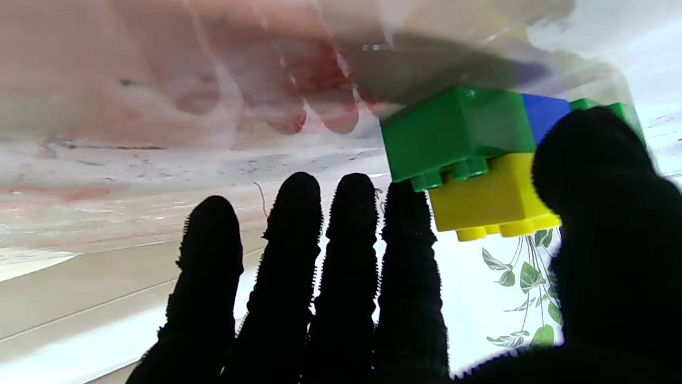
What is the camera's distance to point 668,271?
0.044 m

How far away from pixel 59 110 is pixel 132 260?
0.421 m

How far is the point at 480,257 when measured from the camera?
0.770 m

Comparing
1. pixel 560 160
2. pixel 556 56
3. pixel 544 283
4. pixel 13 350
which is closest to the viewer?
pixel 560 160

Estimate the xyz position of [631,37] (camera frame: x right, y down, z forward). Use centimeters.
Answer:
(7.0, -3.7, 7.9)

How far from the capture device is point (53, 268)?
36.9 centimetres

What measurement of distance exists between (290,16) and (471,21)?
33 mm

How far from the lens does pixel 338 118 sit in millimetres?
94

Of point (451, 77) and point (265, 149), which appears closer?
point (451, 77)

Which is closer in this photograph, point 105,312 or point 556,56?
point 556,56

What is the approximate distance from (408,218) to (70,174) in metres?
0.109

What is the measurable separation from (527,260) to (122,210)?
92.7 cm

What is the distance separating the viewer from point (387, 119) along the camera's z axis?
0.095m

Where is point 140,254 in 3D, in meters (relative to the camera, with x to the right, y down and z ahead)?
(-0.261, 0.081, 0.416)

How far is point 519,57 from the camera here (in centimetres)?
7.8

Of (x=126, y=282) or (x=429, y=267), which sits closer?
(x=429, y=267)

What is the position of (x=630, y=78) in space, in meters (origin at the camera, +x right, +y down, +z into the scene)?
(0.095, -0.037, 0.108)

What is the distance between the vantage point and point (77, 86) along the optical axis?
5.5cm

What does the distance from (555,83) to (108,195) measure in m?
0.166

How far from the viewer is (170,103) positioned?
68 millimetres

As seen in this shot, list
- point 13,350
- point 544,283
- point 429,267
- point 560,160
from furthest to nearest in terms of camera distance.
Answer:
1. point 544,283
2. point 13,350
3. point 429,267
4. point 560,160

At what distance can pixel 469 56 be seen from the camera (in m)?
0.073
